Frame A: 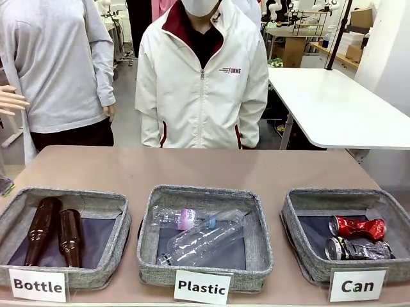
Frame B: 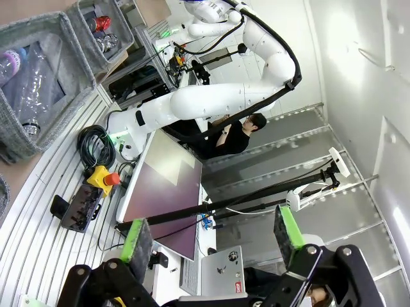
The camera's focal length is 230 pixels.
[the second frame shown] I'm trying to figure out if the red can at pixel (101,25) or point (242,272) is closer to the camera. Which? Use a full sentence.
For the red can at pixel (101,25) versus point (242,272), closer to the camera is the red can at pixel (101,25).
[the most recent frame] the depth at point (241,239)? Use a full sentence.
As far as I can tell, point (241,239) is 9.2 ft from the camera.
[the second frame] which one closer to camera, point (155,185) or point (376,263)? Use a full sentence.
Comparing point (155,185) with point (376,263), the nearer to the camera is point (155,185).
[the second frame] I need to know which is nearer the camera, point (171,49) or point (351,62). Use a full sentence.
Comparing point (171,49) and point (351,62), the smaller distance from the camera belongs to point (171,49).
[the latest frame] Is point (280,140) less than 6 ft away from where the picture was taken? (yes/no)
No.
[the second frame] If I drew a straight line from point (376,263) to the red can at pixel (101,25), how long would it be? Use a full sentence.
The red can at pixel (101,25) lies at a distance from point (376,263) of about 10.7 ft.
